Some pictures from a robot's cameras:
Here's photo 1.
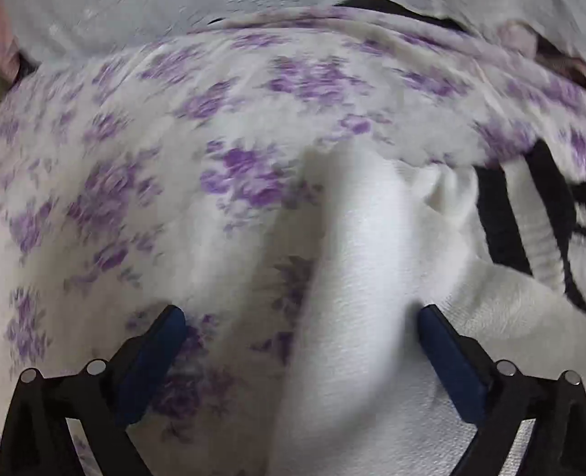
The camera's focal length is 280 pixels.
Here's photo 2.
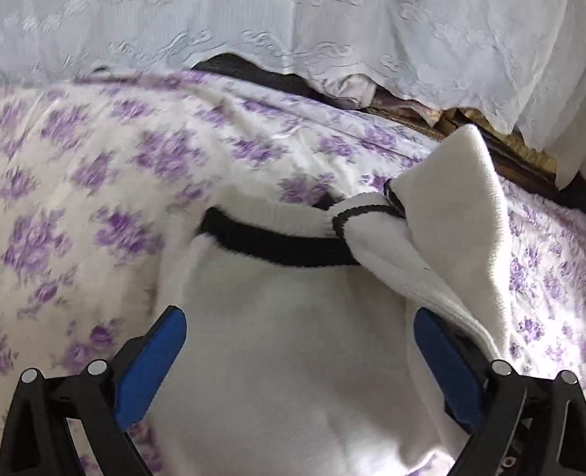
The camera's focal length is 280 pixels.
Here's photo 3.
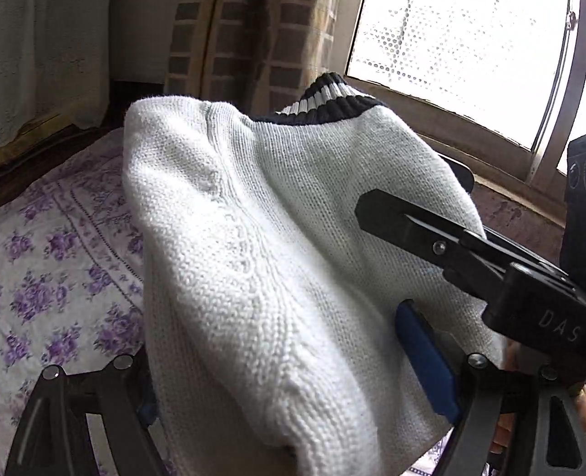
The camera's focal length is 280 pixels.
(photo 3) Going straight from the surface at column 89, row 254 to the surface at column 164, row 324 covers 34.9 centimeters.
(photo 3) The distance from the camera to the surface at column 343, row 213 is 11.9 centimeters.
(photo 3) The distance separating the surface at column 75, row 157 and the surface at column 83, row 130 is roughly 16.1 centimeters.
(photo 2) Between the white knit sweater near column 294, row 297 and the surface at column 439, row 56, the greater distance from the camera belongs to the surface at column 439, row 56.
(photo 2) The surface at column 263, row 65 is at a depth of 38.7 centimeters.
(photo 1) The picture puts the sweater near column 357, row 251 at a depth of 9.7 centimeters.
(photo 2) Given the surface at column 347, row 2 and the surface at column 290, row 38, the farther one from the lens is the surface at column 290, row 38.
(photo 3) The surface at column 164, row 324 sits 7.6 centimeters from the camera.
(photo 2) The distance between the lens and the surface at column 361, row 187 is 30.1 centimeters.
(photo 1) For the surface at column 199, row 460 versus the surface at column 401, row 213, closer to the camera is the surface at column 199, row 460.
